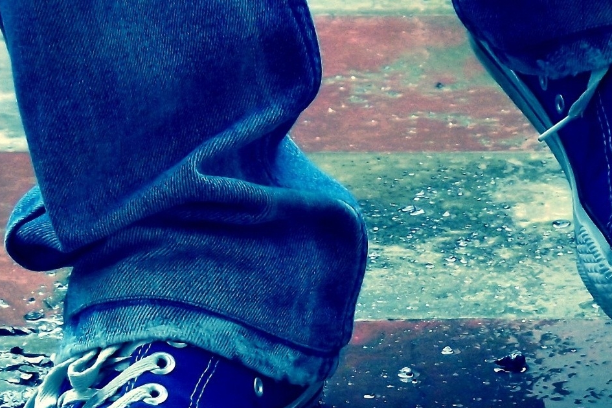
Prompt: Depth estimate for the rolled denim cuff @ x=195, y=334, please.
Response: 83.2 centimeters, roughly.

